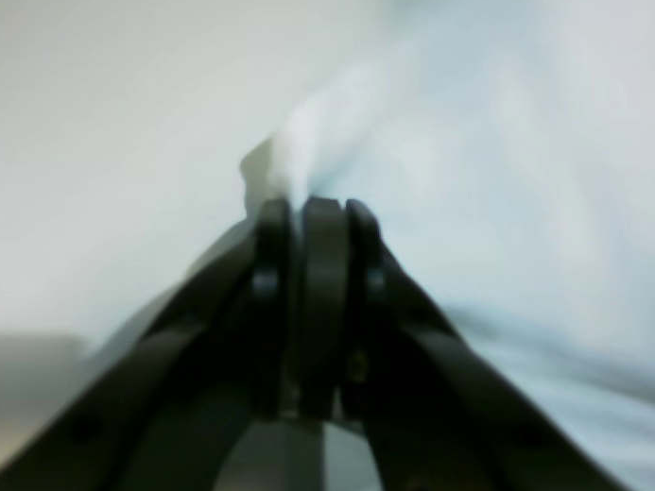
<question>How far does pixel <540, 171> lie from the point of view of this shot?
[a] 46.3 centimeters [b] 85.2 centimeters [c] 25.2 centimeters [d] 13.7 centimeters</question>
<answer>d</answer>
<question>I want to know how far the t-shirt @ <600, 155> is from the camera.
[a] 28.9 centimeters [b] 59.0 centimeters [c] 14.1 centimeters [d] 120.7 centimeters</question>
<answer>c</answer>
<question>What's the camera's distance to pixel <402, 477>?
[a] 12.8 centimeters [b] 5.5 centimeters [c] 19.6 centimeters [d] 8.4 centimeters</question>
<answer>d</answer>
<question>Give the depth of pixel <456, 172> relative to the camera.
[a] 8.2 centimeters [b] 13.2 centimeters [c] 5.1 centimeters</question>
<answer>b</answer>
<question>I'd like the distance from the camera to pixel <568, 44>.
[a] 122.0 centimeters [b] 59.5 centimeters [c] 29.0 centimeters [d] 14.2 centimeters</question>
<answer>d</answer>
<question>What's the distance from my viewpoint to pixel <387, 79>?
[a] 13.1 centimeters [b] 22.0 centimeters</question>
<answer>a</answer>
<question>In this picture, how far from the camera is pixel <332, 19>?
[a] 6.2 centimeters [b] 12.8 centimeters [c] 8.9 centimeters</question>
<answer>b</answer>
